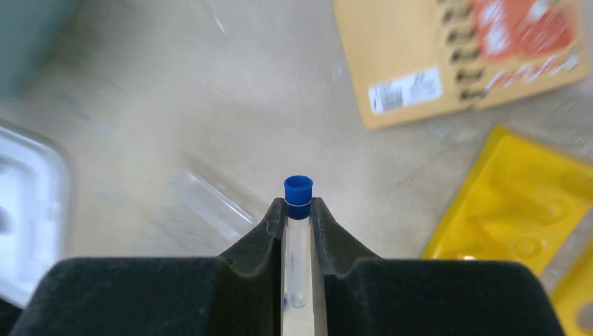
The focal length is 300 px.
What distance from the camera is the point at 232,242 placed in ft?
0.961

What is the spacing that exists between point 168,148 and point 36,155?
0.499 feet

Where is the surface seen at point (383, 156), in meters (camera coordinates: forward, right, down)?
(0.243, 0.065, -0.013)

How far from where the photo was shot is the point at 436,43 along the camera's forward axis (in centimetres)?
19.5

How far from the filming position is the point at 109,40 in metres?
0.279

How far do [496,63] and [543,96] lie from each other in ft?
0.176

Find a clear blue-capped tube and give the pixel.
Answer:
[297, 190]

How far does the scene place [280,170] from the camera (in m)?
0.266

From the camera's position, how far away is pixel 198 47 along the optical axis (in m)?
0.260

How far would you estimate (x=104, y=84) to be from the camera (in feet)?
0.951

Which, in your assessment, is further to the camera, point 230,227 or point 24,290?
point 24,290

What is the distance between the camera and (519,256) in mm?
220

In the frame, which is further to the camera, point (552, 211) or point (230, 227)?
point (230, 227)

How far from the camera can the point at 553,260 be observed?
0.228 m

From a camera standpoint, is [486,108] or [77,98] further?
[77,98]

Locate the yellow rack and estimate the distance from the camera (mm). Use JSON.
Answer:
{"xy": [517, 210], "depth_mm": 214}

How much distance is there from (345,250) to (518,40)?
18.9 cm

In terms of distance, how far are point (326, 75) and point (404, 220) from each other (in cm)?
13.3

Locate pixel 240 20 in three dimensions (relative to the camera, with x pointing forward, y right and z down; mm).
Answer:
(246, -51, -124)
